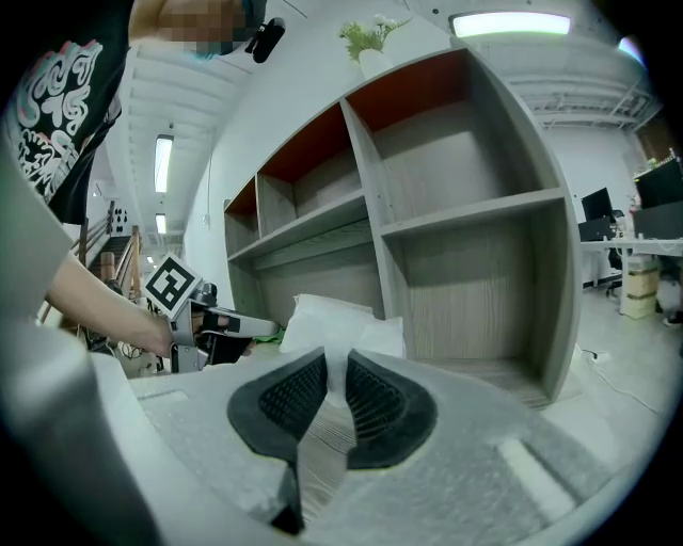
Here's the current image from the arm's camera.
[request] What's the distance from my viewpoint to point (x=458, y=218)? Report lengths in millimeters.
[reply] I'd estimate 162 millimeters.
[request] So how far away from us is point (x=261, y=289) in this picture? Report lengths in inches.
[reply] Close to 26.4 inches.
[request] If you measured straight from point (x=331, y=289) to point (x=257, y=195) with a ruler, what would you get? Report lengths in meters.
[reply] Around 0.335 meters.
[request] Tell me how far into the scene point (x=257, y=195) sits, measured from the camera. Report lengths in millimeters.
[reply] Close to 393 millimeters.
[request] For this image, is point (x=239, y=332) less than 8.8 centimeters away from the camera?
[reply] No
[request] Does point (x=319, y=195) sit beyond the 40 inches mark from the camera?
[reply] No
